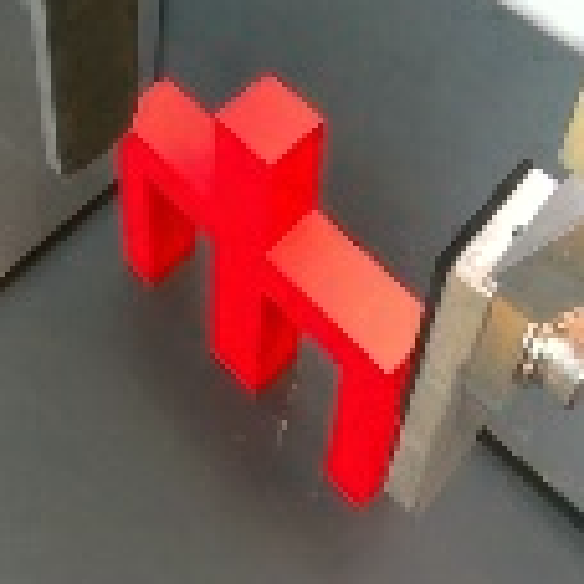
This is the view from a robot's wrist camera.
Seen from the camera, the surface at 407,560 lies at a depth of 33.0 cm.
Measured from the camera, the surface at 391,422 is 31.3 cm away.
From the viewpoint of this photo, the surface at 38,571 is 30.9 cm away.
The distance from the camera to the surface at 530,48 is 37.2 cm.
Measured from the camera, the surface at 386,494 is 34.6 cm away.
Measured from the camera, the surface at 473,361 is 12.2 cm away.
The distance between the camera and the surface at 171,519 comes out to 32.8 cm.
